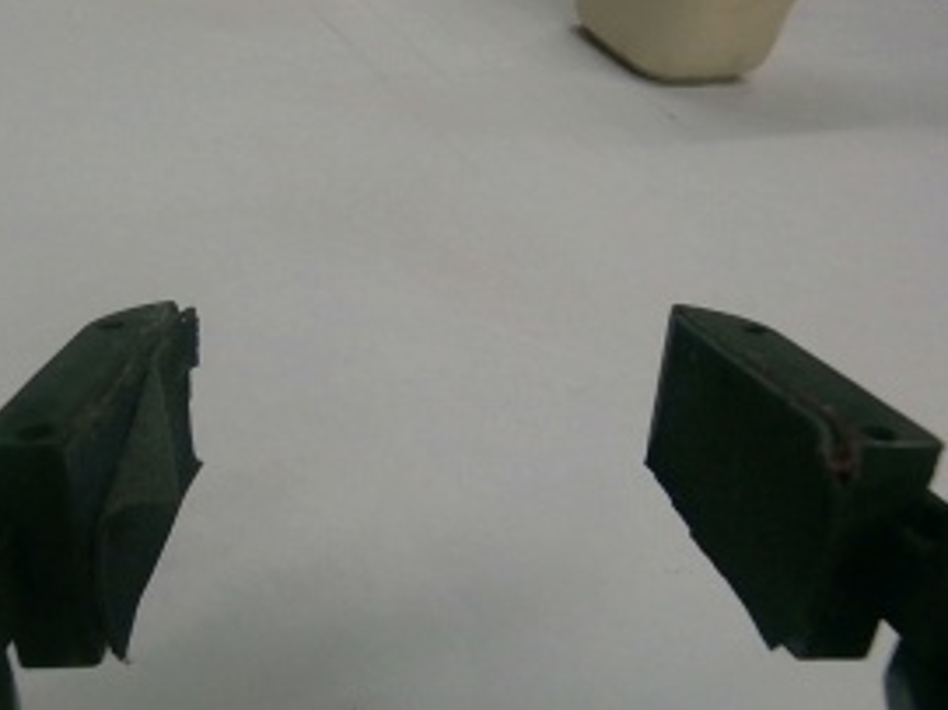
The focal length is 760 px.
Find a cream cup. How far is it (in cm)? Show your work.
Position in the image: (690, 33)
Opposite edges: (585, 34), (778, 34)
Apparent size = 778 - 585 = 193 px
Actual size ≈ 8.8 cm
Depth = focal length * actual size / apparent size = 760 * 8.8 / 193 = 34.7 cm
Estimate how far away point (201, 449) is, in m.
0.161
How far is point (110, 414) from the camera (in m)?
0.082
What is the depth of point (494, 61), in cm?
34.2
